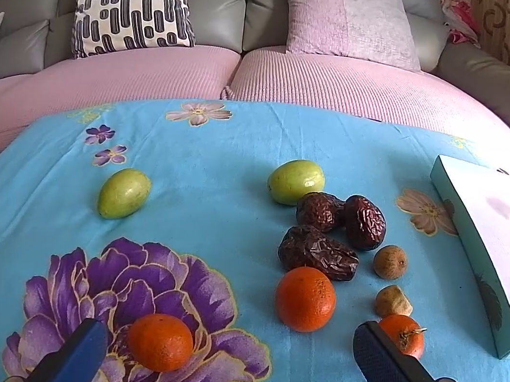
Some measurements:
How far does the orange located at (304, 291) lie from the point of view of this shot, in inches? 6.2
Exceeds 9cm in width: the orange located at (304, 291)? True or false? false
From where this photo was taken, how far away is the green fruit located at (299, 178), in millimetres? 241
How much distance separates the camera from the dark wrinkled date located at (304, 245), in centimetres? 18.6
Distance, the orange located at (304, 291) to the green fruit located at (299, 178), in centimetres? 11.6
